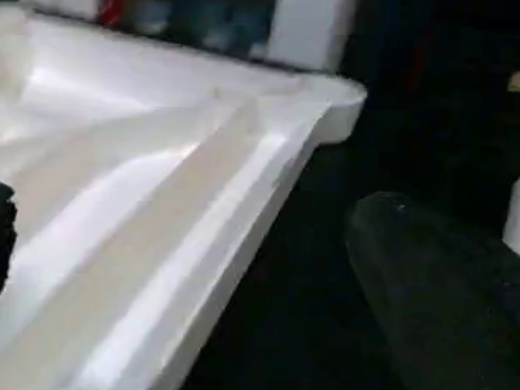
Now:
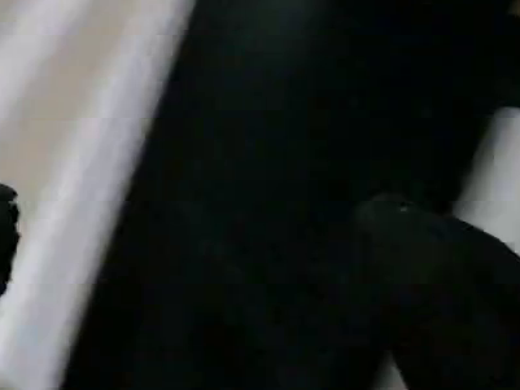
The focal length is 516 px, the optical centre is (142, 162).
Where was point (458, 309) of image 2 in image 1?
on the gripper
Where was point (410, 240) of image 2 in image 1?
on the gripper
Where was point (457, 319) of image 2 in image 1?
on the gripper
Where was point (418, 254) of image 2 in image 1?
on the gripper
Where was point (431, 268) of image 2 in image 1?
on the gripper
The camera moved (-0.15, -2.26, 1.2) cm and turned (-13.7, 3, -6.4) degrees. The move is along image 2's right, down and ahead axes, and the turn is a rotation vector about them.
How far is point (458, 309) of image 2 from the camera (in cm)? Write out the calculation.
In image 1: it moves with the camera, so can't triangulate
Depth ≈ 7.0 cm
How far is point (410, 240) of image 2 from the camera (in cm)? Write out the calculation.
In image 1: it moves with the camera, so can't triangulate
Depth ≈ 8.1 cm
